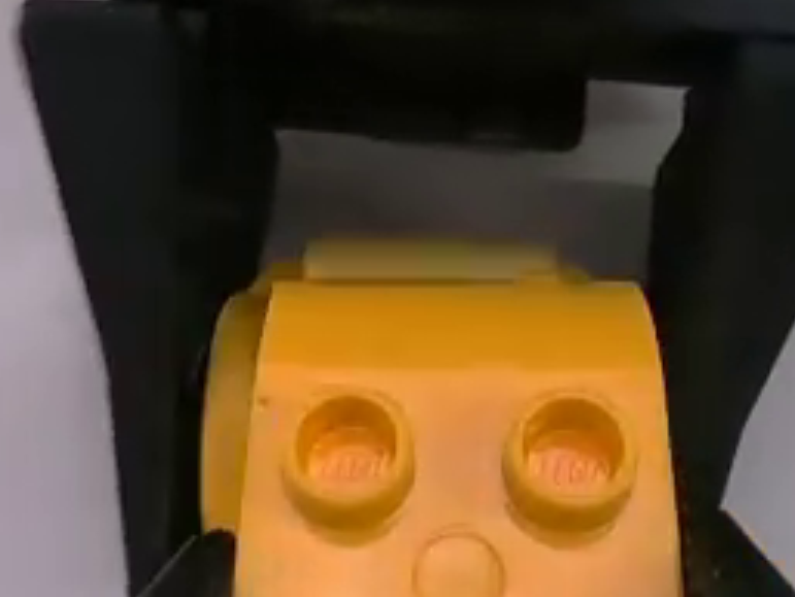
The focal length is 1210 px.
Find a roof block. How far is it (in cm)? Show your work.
Pixel: (459, 453)
Endpoints: (233, 561), (682, 561)
Span in the image = 682 - 233 = 449 px
Physical span ~ 3.2 cm
Distance from the camera = focal length * physical span / span in the image = 1210 * 3.2 / 449 = 8.6 cm
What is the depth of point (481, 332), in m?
0.098
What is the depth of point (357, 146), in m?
0.213
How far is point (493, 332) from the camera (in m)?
0.098
